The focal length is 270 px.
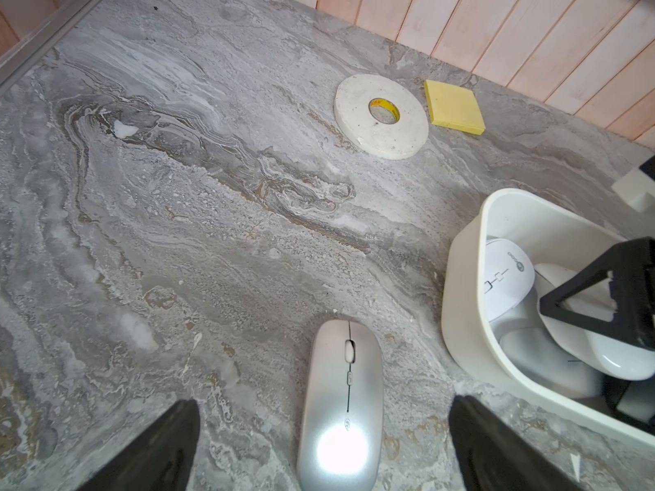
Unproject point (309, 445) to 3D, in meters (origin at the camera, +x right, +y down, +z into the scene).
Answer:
(-0.011, 0.117, 0.169)

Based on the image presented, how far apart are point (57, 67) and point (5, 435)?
29.7cm

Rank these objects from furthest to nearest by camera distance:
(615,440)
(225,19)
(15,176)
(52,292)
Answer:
1. (225,19)
2. (615,440)
3. (15,176)
4. (52,292)

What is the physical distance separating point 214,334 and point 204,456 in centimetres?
7.1

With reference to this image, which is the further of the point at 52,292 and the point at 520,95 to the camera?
the point at 520,95

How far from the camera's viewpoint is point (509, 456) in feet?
0.213

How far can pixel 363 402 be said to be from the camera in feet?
0.603

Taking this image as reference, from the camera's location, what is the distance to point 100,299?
0.639ft

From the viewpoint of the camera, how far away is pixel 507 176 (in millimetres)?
362

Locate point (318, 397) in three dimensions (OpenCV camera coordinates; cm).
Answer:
(-0.6, 9.4, 18.0)

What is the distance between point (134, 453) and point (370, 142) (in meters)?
0.308

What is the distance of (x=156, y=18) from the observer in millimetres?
326

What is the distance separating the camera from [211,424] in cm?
17.9

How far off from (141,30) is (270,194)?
0.243 m

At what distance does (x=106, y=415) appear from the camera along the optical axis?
6.64 inches

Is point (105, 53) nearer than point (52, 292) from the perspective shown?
No

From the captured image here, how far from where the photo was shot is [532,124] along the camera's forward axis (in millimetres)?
426

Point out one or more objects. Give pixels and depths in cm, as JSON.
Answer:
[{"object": "white mouse", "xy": [602, 348], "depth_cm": 20.8}, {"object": "silver mouse", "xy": [343, 404], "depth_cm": 18.0}]
